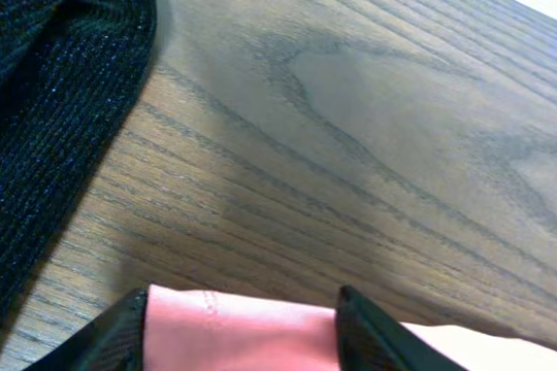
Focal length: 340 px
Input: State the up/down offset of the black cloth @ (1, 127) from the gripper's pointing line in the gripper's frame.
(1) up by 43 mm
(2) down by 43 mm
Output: (1)
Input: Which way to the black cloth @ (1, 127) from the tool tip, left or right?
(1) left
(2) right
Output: (1)
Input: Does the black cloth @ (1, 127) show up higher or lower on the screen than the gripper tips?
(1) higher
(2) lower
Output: (1)
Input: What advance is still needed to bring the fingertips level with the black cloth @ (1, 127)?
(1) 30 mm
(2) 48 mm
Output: (1)
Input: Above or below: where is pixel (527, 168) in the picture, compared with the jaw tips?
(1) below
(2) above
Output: (2)
